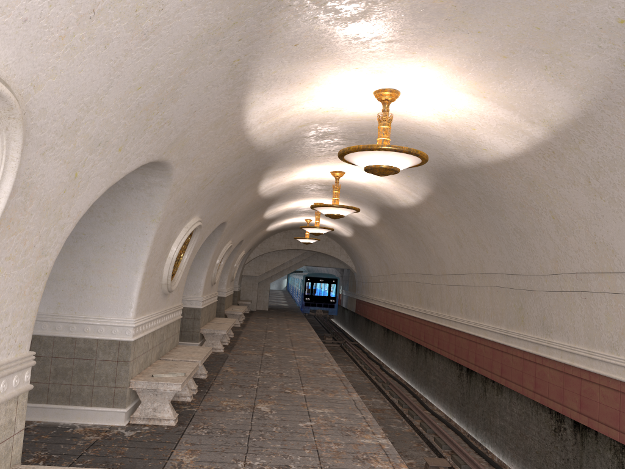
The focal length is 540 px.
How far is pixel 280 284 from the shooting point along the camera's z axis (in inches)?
2472

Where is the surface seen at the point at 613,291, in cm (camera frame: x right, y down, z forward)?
(343, 65, 618)

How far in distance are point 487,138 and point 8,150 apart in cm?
545

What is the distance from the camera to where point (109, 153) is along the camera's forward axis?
381cm

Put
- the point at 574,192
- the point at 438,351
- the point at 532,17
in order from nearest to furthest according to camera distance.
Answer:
the point at 532,17 → the point at 574,192 → the point at 438,351

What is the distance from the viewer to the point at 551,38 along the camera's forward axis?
425 centimetres

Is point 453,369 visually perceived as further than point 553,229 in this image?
Yes

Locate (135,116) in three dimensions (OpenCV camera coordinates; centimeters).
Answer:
(-123, -82, 377)

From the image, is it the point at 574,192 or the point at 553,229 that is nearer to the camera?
the point at 574,192

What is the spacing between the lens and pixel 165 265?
7526mm

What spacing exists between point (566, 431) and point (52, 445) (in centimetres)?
634

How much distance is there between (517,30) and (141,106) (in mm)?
2962

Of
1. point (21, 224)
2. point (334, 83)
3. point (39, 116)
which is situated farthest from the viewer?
point (334, 83)

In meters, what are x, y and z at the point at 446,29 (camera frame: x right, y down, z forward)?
(1.11, -1.71, 4.49)

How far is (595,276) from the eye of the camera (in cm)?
646

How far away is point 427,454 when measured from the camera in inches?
382

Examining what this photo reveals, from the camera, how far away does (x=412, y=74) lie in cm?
552

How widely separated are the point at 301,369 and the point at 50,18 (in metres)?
9.33

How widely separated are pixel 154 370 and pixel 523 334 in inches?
218

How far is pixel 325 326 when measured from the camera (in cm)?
3203

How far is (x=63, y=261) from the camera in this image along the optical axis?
6.34m

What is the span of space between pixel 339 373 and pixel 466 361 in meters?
2.57

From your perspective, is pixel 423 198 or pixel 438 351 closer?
pixel 423 198
